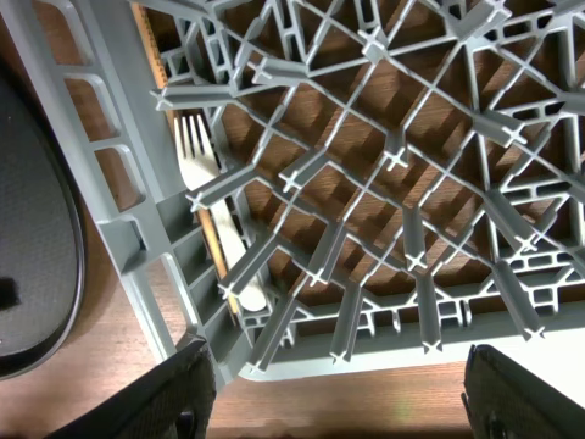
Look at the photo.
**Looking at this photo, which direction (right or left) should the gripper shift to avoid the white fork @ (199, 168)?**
Right

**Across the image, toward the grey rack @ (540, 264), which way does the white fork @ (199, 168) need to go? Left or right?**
Right

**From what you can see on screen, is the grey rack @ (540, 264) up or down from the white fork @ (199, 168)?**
Down

